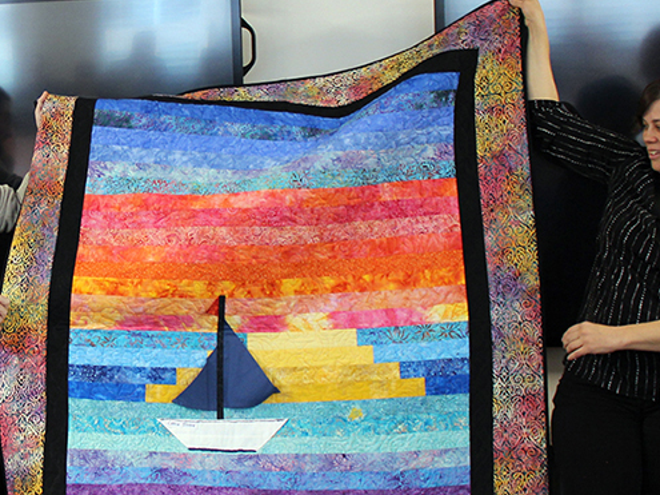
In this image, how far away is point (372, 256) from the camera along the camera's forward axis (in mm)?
2115

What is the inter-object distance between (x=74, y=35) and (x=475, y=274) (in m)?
1.26

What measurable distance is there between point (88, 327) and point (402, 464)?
0.76 m

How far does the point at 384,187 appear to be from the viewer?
2.16 meters

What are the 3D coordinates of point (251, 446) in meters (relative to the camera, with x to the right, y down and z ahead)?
(-0.17, 0.43, 1.99)

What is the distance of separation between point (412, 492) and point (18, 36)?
62.7 inches

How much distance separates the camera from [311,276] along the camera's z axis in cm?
211

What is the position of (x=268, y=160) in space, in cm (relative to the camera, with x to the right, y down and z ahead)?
(-14, -20, 219)

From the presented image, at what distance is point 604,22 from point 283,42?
820mm

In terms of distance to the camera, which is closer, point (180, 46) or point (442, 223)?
point (442, 223)

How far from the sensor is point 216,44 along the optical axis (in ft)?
8.28

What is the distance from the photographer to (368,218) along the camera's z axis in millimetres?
2134

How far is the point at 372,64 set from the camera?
233 centimetres

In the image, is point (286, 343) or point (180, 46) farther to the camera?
point (180, 46)

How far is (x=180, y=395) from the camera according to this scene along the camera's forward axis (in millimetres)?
2018

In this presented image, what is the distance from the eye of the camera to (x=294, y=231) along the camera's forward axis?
2.13 metres

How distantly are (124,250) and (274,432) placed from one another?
0.54 m

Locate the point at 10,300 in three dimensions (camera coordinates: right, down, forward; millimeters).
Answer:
(-733, 120, 2068)

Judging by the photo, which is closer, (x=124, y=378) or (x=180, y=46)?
(x=124, y=378)

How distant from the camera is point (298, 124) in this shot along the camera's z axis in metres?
2.24

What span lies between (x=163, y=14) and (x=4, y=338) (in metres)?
1.00
